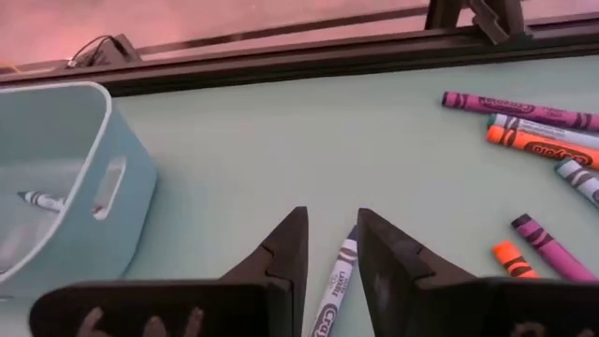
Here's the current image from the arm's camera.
Which direction, left or right, would you tug the purple-pink crayon at (547, 247) to get it farther from the middle of the image?
Answer:
right
Should the gripper head left in the camera's view if it wants to get sideways closer to the orange crayon at (508, 256)?
Answer:
no
Would the horizontal pixel coordinate of the centre be smaller than that of the orange crayon at (508, 256)?
Answer:
yes
